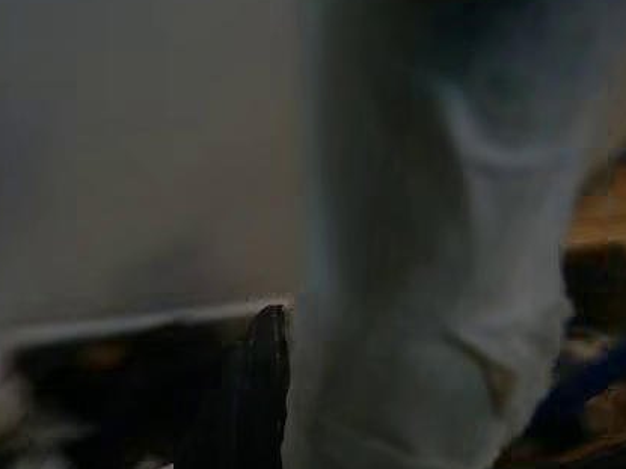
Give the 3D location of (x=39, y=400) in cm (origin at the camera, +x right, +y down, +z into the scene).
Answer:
(-32.5, 19.7, 70.2)

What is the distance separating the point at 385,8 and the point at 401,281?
22mm

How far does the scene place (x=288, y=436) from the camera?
0.206ft

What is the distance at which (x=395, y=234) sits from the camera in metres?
0.052

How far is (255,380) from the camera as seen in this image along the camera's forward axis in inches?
2.98

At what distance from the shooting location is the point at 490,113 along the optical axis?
0.047 metres

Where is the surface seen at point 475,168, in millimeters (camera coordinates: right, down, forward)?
(12, -5, 48)

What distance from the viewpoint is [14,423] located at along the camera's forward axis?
63.0cm

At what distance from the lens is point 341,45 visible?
4.8cm

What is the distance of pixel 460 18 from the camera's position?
43 millimetres

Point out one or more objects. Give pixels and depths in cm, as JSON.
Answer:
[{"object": "blurred handle", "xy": [421, 361], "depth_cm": 5.5}]

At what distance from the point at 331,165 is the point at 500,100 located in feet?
0.047

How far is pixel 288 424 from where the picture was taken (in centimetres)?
6.3
